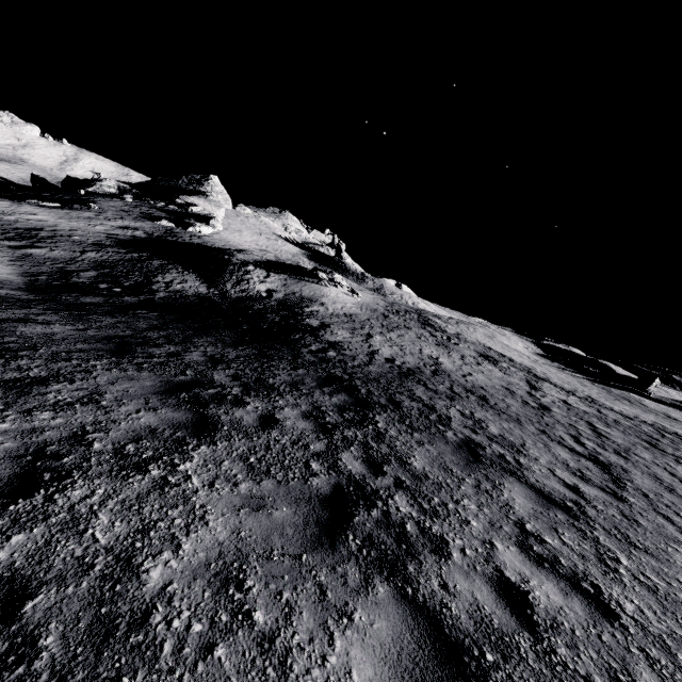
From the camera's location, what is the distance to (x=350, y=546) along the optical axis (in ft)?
11.4

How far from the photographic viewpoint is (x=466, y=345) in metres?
27.6

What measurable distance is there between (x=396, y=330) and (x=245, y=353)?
15835 mm

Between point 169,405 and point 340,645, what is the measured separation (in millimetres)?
4416

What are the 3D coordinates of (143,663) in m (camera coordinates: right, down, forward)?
(-1.18, 1.93, 2.04)

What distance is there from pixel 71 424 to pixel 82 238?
30.0m

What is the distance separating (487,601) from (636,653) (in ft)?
4.47

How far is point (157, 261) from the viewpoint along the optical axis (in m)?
26.2

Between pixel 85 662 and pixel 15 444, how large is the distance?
2.78m

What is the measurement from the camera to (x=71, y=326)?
9359mm

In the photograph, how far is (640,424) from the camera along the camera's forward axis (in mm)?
17312

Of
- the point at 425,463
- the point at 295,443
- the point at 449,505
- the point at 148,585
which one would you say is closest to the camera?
the point at 148,585

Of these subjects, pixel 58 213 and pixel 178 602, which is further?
pixel 58 213

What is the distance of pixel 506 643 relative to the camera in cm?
285

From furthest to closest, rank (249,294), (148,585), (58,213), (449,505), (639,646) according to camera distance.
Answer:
(58,213) → (249,294) → (449,505) → (639,646) → (148,585)

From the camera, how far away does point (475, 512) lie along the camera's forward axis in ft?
15.5

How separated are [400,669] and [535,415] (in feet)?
38.3

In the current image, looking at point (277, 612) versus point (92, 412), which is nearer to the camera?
point (277, 612)

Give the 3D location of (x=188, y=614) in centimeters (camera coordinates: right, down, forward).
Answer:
(-107, 192, 239)

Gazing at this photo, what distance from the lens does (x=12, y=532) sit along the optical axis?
2.67m

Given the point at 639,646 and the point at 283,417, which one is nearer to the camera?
the point at 639,646

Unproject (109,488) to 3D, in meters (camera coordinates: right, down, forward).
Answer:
(-2.32, 1.48, 3.41)

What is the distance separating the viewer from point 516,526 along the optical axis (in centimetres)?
462
